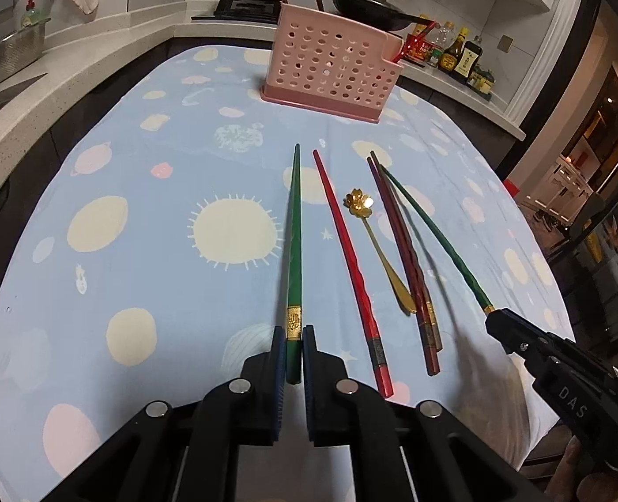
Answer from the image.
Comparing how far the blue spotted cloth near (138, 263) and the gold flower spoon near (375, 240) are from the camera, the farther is the gold flower spoon.
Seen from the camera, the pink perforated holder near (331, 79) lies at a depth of 31.5 cm.
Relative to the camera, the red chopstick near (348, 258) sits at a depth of 20.0 cm.
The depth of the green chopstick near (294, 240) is 17.8 cm.
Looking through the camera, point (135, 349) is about 12.1 cm away.
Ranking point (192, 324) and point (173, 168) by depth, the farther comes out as point (173, 168).
